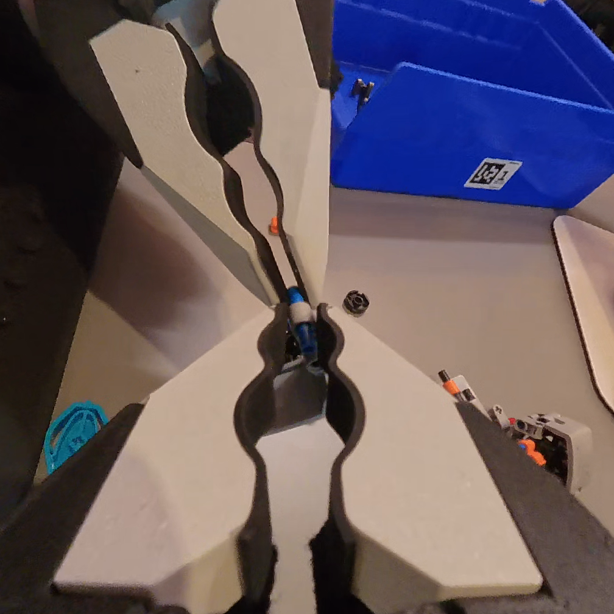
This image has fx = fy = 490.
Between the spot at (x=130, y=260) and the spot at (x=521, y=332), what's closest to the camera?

spot at (x=130, y=260)

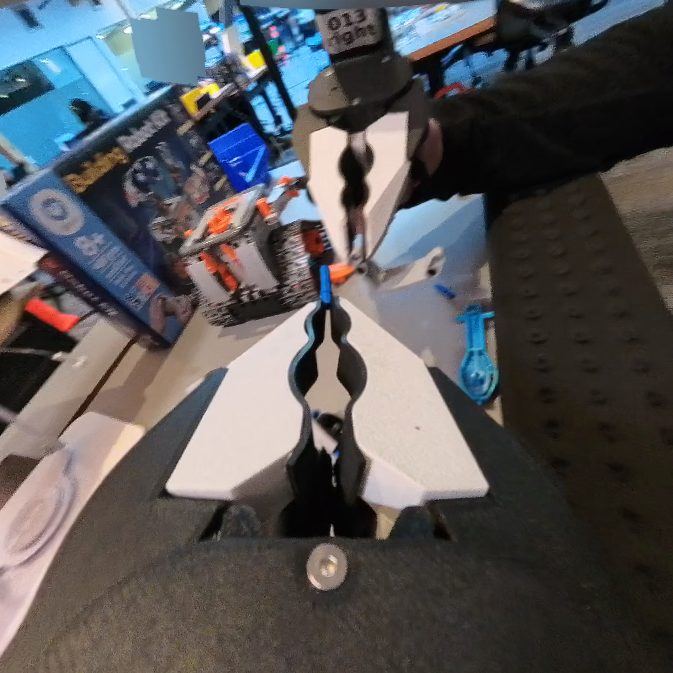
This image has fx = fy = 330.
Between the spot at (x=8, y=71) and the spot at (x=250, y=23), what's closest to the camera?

spot at (x=250, y=23)

